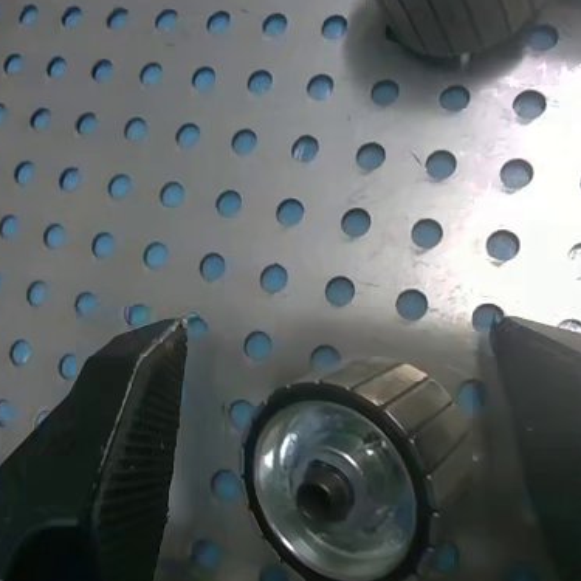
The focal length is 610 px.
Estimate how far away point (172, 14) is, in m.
0.15
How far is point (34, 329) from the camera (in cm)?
14.3
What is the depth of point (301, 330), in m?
0.12
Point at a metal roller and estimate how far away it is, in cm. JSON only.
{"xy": [358, 453], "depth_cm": 8.8}
